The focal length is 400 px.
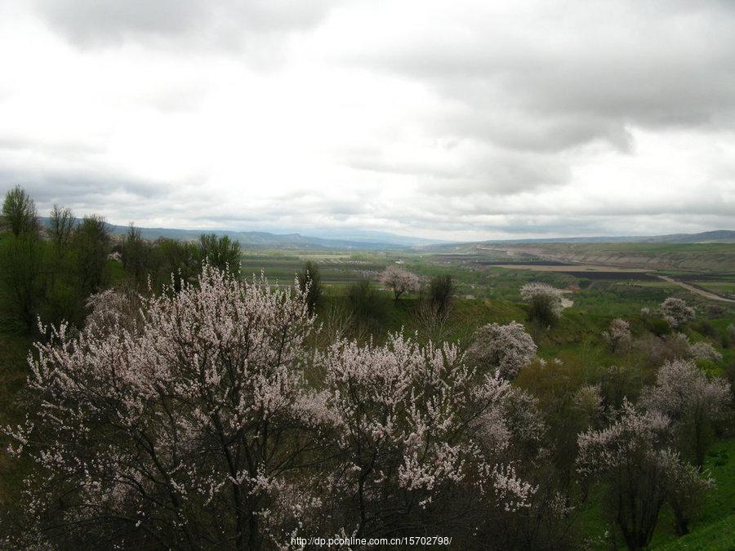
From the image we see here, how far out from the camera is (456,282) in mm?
71625

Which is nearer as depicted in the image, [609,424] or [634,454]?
[634,454]

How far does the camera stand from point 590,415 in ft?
91.7

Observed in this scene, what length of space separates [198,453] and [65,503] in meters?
7.83

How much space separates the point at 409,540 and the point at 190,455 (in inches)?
260

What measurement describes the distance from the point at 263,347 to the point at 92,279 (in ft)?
115

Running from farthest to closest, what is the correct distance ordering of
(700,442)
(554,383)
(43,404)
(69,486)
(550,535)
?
(554,383) > (700,442) > (69,486) > (550,535) > (43,404)

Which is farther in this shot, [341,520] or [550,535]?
[550,535]

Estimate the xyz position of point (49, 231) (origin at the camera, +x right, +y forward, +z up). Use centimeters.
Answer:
(-4021, 5022, 558)

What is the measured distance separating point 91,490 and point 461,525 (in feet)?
38.4

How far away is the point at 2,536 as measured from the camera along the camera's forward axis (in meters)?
13.1

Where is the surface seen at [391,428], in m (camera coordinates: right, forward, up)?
(0.60, 9.90, -3.81)

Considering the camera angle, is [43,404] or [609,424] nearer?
[43,404]

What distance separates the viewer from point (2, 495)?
720 inches

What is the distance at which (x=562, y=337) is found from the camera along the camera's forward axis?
64.2m

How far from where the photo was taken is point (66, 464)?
11773 millimetres

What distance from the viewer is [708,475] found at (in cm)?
2325

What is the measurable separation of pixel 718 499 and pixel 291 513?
24.6 m

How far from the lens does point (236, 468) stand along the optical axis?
10828 mm

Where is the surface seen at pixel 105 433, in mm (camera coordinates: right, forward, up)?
(-8221, 12477, -4950)

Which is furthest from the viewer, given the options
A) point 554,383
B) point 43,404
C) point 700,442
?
point 554,383

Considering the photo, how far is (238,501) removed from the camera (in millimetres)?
11023

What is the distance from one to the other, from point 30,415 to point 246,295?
877 inches
